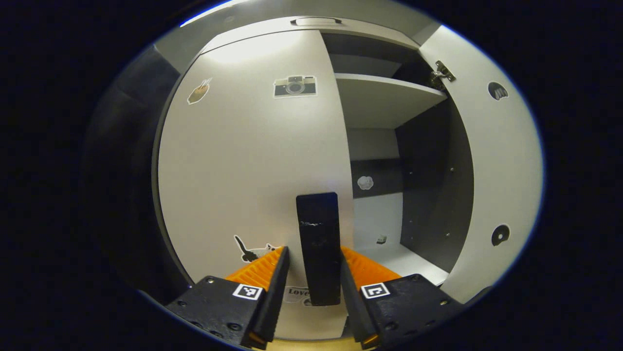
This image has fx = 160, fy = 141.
What is the true 3D distance from point x=361, y=249 to the shelf at x=384, y=97?
Answer:
19.2 inches
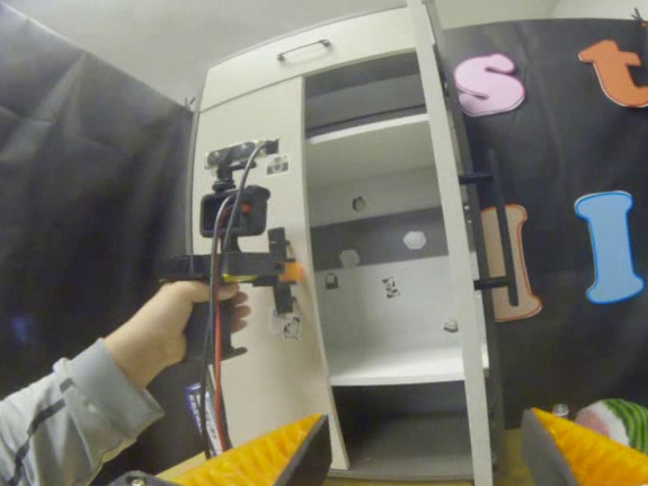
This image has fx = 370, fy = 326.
What is the true 3D distance from point x=289, y=407 to point x=370, y=18?
Answer:
32.6 inches
